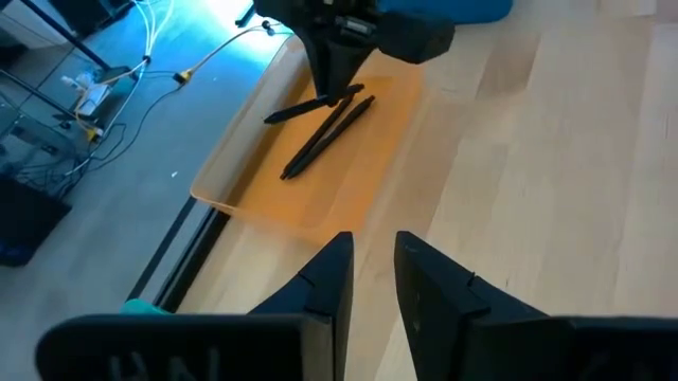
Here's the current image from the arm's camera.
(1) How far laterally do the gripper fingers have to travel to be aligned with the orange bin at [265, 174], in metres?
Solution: Roughly 0.109m to the left for the orange bin at [265, 174].
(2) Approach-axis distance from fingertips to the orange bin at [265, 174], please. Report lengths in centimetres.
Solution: About 32.3cm, forward only.
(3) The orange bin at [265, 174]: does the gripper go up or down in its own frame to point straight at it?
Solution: To aim directly at the orange bin at [265, 174], the end effector must shift, in its own frame, down.
